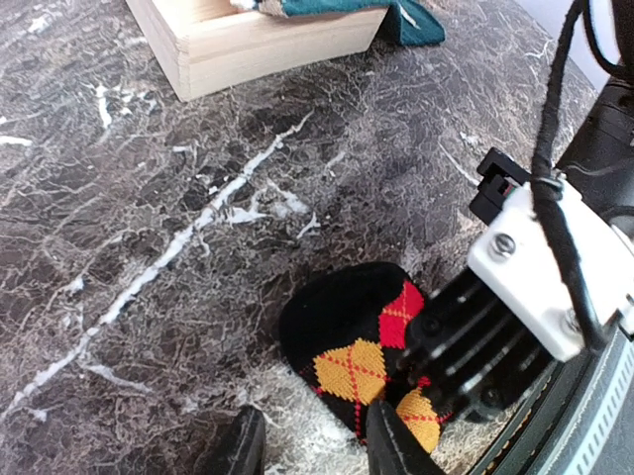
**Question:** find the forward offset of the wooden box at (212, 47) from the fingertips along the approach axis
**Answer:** Approx. 13.0 cm

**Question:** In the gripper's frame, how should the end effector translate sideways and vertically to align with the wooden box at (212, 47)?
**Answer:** 5.5 cm left, 11.5 cm up

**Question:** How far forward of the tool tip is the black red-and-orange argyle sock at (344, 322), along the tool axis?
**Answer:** Approx. 6.6 cm

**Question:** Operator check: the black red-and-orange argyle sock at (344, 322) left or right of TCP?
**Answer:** Right

